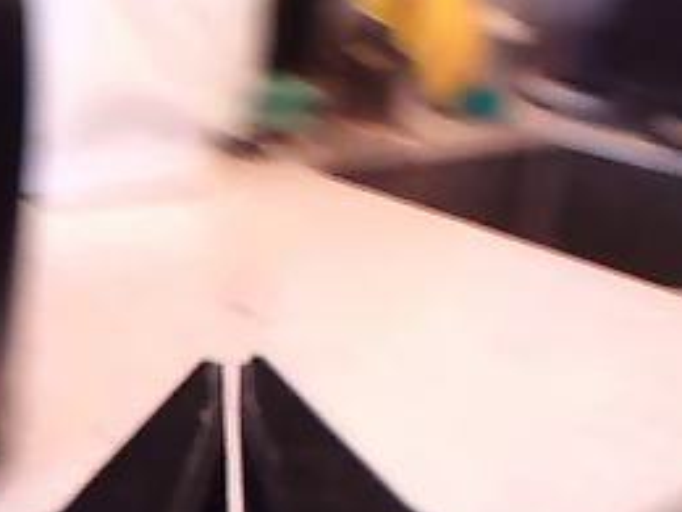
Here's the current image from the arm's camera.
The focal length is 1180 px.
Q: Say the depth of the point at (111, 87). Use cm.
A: About 77.9 centimetres.
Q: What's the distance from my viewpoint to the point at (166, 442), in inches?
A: About 4.3 inches.
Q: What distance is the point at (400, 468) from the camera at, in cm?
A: About 46.2 centimetres.
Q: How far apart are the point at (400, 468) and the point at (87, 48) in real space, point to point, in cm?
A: About 40.8 centimetres.
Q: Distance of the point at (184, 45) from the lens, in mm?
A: About 816 millimetres.
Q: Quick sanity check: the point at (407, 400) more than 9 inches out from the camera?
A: Yep.
